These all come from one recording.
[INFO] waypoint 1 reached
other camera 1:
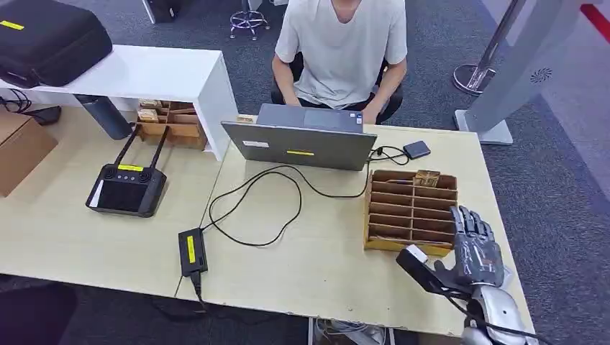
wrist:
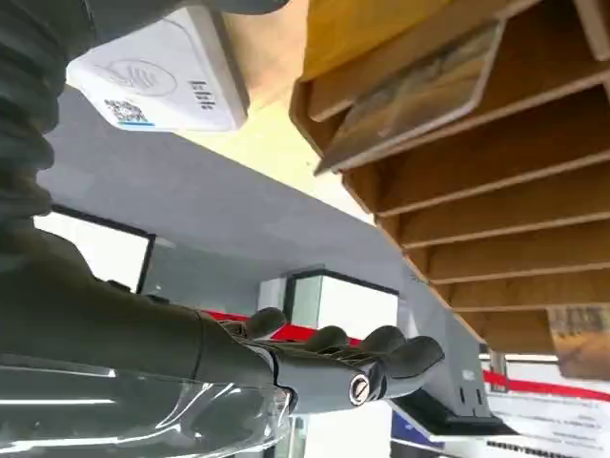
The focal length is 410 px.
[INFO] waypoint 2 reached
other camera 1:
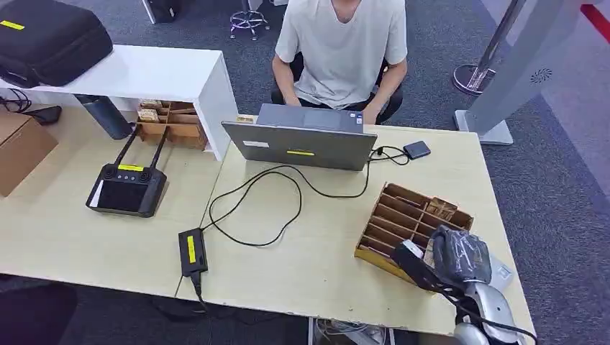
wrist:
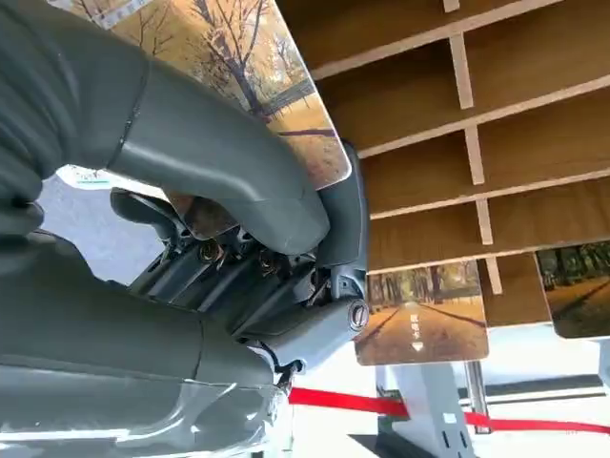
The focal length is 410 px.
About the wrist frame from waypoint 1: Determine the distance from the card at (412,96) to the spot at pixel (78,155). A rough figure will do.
233 cm
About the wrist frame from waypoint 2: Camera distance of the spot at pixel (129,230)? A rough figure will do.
206 cm
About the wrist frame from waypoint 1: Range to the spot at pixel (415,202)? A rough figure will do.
17 cm
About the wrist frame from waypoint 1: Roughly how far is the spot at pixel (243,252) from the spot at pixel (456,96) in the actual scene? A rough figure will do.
330 cm
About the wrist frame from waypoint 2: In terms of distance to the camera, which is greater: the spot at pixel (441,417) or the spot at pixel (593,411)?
the spot at pixel (593,411)
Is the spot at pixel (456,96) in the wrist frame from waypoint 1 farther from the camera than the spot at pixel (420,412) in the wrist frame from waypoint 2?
nope
